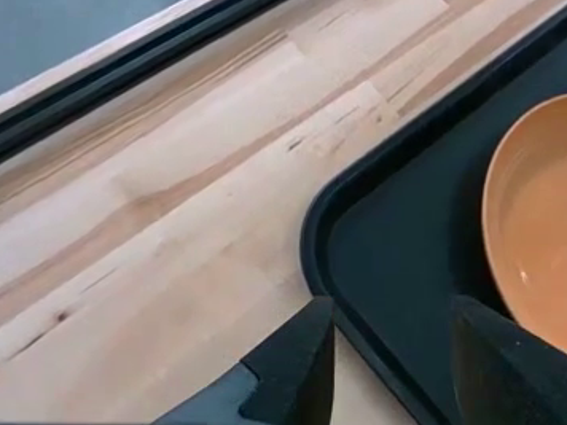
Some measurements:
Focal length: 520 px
Query: How far is the surface at (x=430, y=3) from where the picture was taken, in inches?
Result: 18.1 in.
Query: Give me the range from the camera to the surface at (x=311, y=276). Use inches.
Result: 13.7 in.
Query: Is the surface at (x=242, y=387) more than 6 in from where the picture was taken?
Result: No.
Query: Camera-to-surface at (x=295, y=101) range, in inches?
Result: 16.4 in.
Query: Would the surface at (x=540, y=180) be more than 30 in from the camera in this shot?
Result: No.
Query: Tell me how far into the scene the surface at (x=293, y=280) sits, measured from the camera. Use inches.
Result: 14.5 in.
Query: Is the surface at (x=434, y=268) in excess of 7.8 in from the lens?
Result: Yes.
